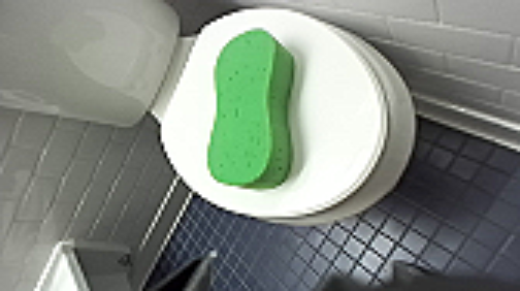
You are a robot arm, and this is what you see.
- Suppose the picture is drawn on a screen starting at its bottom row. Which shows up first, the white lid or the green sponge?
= the green sponge
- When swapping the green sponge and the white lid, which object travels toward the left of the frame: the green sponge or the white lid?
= the white lid
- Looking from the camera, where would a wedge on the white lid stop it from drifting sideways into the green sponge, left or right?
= left
